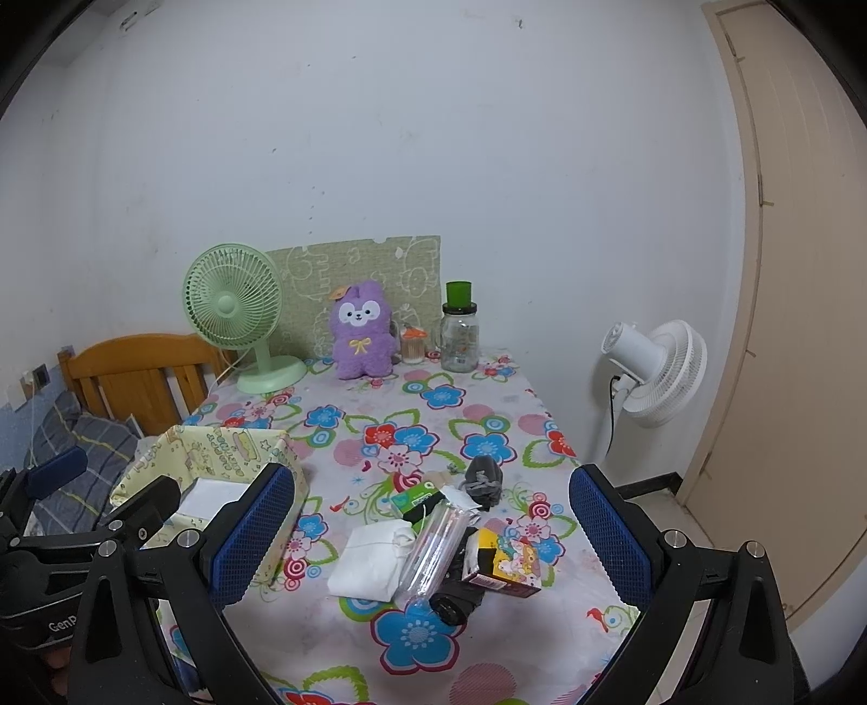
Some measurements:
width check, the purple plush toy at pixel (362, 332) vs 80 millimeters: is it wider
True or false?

True

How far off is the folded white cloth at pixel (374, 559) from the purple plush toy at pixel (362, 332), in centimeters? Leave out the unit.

50.1

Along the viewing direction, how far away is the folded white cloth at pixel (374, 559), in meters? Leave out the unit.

0.273

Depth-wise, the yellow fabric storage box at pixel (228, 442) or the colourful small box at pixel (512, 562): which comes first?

colourful small box

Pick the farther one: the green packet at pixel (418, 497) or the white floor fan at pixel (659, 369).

white floor fan

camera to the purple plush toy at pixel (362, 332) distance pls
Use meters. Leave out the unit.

0.694

